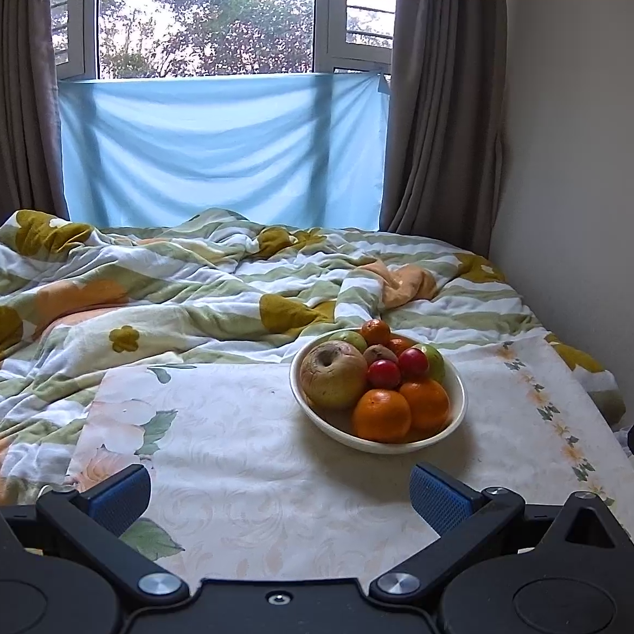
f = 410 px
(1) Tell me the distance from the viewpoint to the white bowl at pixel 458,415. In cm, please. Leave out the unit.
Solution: 37.5
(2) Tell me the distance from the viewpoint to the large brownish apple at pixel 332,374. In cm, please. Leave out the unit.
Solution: 38.1
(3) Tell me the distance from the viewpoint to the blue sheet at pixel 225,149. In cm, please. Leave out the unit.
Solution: 133.3
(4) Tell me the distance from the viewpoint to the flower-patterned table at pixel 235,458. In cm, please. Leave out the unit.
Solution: 37.4
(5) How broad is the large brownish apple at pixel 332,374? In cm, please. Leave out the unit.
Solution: 7.1
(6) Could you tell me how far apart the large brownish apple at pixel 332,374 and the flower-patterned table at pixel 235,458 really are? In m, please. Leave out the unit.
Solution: 0.121
